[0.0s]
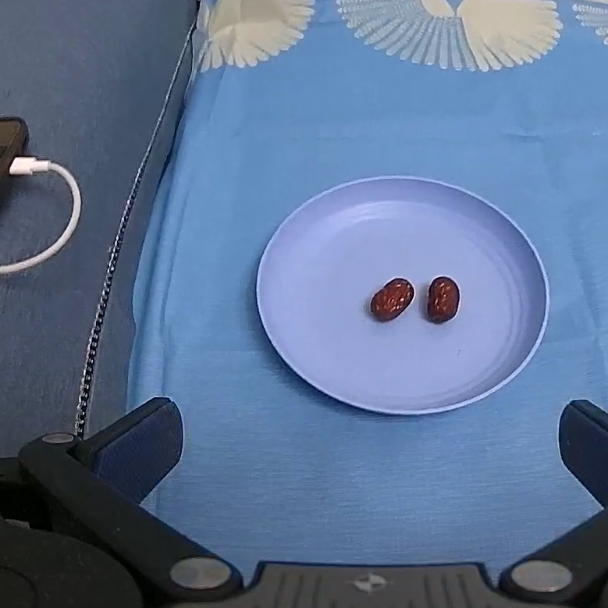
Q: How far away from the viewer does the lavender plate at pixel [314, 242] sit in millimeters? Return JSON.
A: {"value_mm": 430}
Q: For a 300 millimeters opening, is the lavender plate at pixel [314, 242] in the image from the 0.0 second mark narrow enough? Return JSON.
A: {"value": true}
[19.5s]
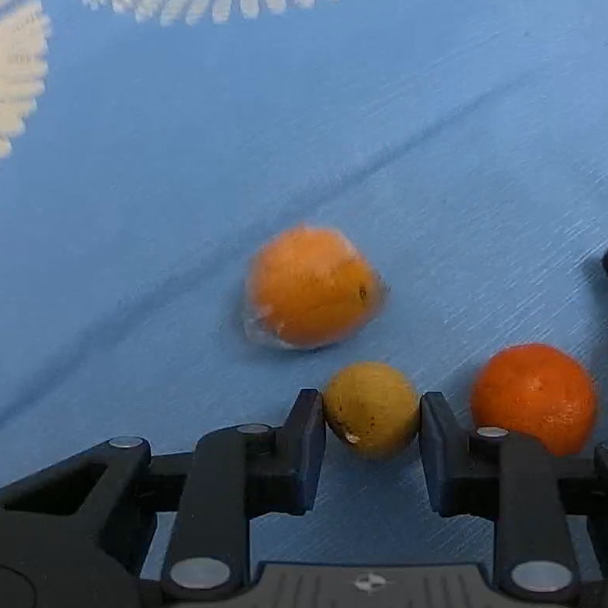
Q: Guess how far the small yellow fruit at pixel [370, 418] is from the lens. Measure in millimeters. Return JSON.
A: {"value_mm": 137}
